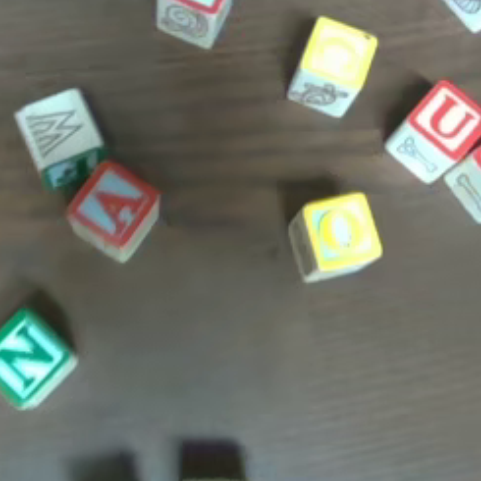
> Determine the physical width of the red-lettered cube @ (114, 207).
Roughly 3.3 cm
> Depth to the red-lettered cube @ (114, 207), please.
Roughly 27.1 cm
